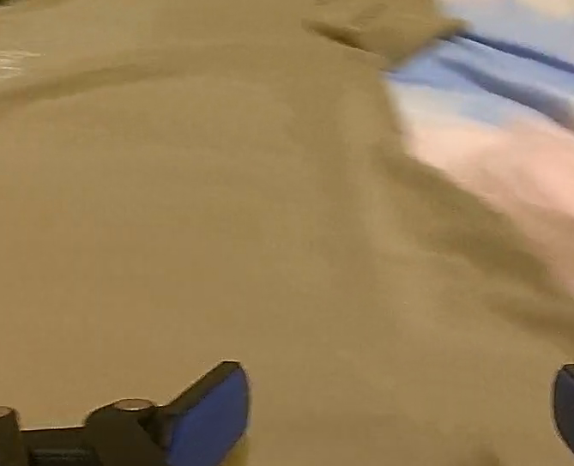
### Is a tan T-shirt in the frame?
yes

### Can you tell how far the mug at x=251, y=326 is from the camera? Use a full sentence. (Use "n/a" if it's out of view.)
n/a

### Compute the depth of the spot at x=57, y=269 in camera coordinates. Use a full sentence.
The spot at x=57, y=269 is at a depth of 0.258 metres.

